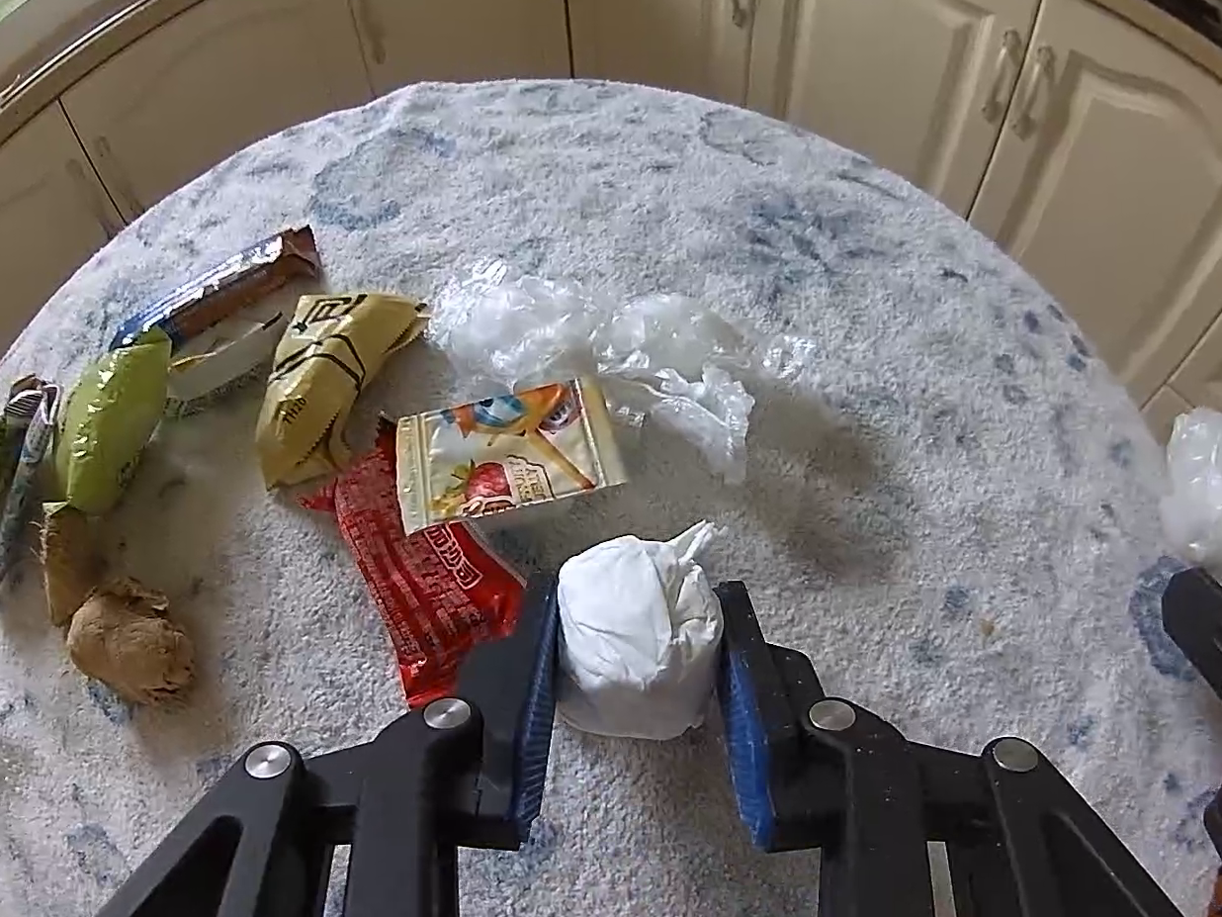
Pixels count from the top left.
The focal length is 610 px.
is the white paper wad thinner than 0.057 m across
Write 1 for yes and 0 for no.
1

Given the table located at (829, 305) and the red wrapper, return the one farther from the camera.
table

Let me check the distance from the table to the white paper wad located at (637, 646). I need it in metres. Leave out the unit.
0.135

